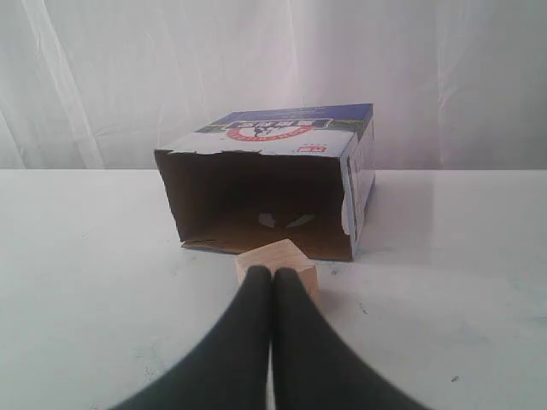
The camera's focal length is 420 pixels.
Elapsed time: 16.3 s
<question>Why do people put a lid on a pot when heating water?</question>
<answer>A lid keeps the heat in, so the water boils faster.</answer>
<question>Which is nearer to the camera, would you say: the spot at [265, 304] or the box at [281, 141]?</question>
<answer>Between the spot at [265, 304] and the box at [281, 141], the one more in the foreground is the spot at [265, 304].</answer>
<question>how far away is the spot at [124, 365] from the camera in this shot
Give it in mm.</question>
<answer>The spot at [124, 365] is at a depth of 383 mm.</answer>
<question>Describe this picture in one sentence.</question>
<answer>A dark gripper points toward a small light brown block on a white surface, with an open cardboard box lying on its side behind it.</answer>
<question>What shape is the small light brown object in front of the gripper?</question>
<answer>A rectangular block</answer>
<question>Report the point-to-point distance between the box at [281, 141] and the spot at [265, 304]. Give it in mm.</question>
<answer>The segment joining the box at [281, 141] and the spot at [265, 304] has a length of 414 mm.</answer>
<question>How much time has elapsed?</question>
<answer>16.3 seconds have elapsed.</answer>
